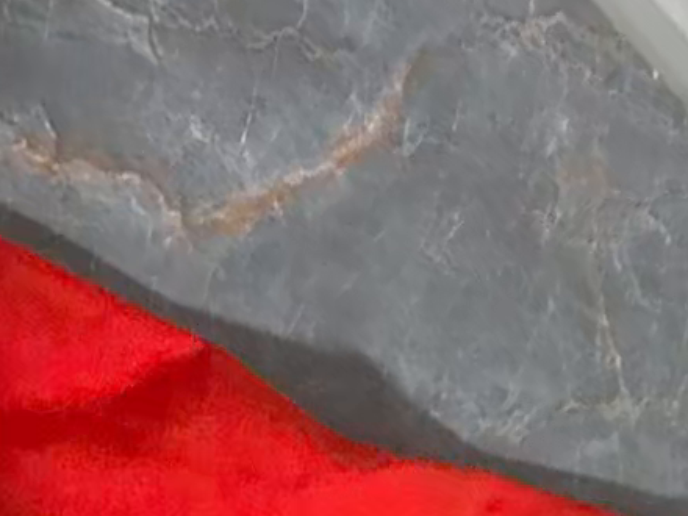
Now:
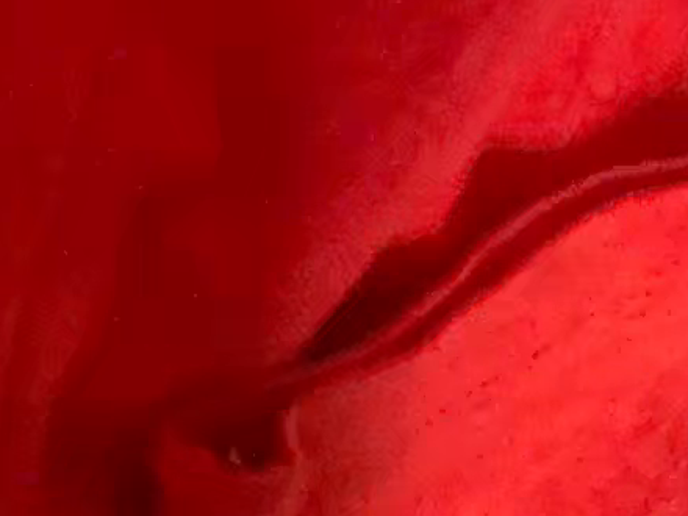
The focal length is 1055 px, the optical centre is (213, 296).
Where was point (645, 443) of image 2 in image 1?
out of view
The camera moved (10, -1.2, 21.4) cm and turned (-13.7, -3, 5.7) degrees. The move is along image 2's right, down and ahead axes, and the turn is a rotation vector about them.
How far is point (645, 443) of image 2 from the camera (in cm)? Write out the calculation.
In image 1: out of view, so can't triangulate
Depth by eye: about 14.5 cm
